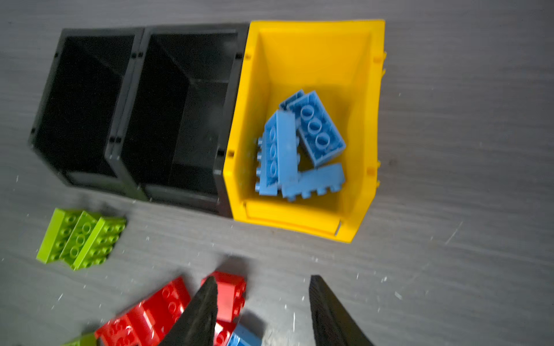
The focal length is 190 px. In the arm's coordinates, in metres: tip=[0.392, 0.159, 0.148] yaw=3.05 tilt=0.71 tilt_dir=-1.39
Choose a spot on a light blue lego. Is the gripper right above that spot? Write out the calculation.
Light blue lego: at (318, 179)
Where the gripper would land: (295, 247)
Offset right in the image ~ 0.028 m
Offset up in the image ~ 0.068 m
Image right, in the arm's axes = (cos(yaw), sin(yaw)) = (cos(3.05), sin(3.05)) = (-0.996, 0.091)
Image up, in the arm's axes = (-sin(yaw), cos(yaw)) = (-0.091, -0.996)
Move = offset right * image right + offset up * image up = 0.028 * (-0.996, 0.091) + 0.068 * (-0.091, -0.996) = (-0.034, -0.065) m
New position = tip + move = (0.392, 0.159) + (-0.034, -0.065) = (0.358, 0.094) m
Distance to move = sqrt((-0.034)**2 + (-0.065)**2) = 0.073 m
Lined up (within 0.02 m)? 0.073 >= 0.02, so no
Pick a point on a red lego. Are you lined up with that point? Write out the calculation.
Red lego: at (231, 284)
Where the gripper would land: (295, 247)
Offset right in the image ~ -0.063 m
Offset up in the image ~ -0.032 m
Image right, in the arm's axes = (cos(yaw), sin(yaw)) = (cos(3.05), sin(3.05)) = (-0.996, 0.091)
Image up, in the arm's axes = (-sin(yaw), cos(yaw)) = (-0.091, -0.996)
Move = offset right * image right + offset up * image up = -0.063 * (-0.996, 0.091) + (-0.032) * (-0.091, -0.996) = (0.066, 0.026) m
New position = tip + move = (0.392, 0.159) + (0.066, 0.026) = (0.458, 0.185) m
Distance to move = sqrt(0.066**2 + 0.026**2) = 0.071 m
Lined up (within 0.02 m)? 0.071 >= 0.02, so no
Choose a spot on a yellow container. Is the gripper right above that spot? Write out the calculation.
Yellow container: at (324, 56)
Where the gripper would land: (295, 247)
Offset right in the image ~ 0.038 m
Offset up in the image ~ 0.183 m
Image right, in the arm's axes = (cos(yaw), sin(yaw)) = (cos(3.05), sin(3.05)) = (-0.996, 0.091)
Image up, in the arm's axes = (-sin(yaw), cos(yaw)) = (-0.091, -0.996)
Move = offset right * image right + offset up * image up = 0.038 * (-0.996, 0.091) + 0.183 * (-0.091, -0.996) = (-0.055, -0.179) m
New position = tip + move = (0.392, 0.159) + (-0.055, -0.179) = (0.337, -0.020) m
Distance to move = sqrt((-0.055)**2 + (-0.179)**2) = 0.187 m
Lined up (within 0.02 m)? 0.187 >= 0.02, so no
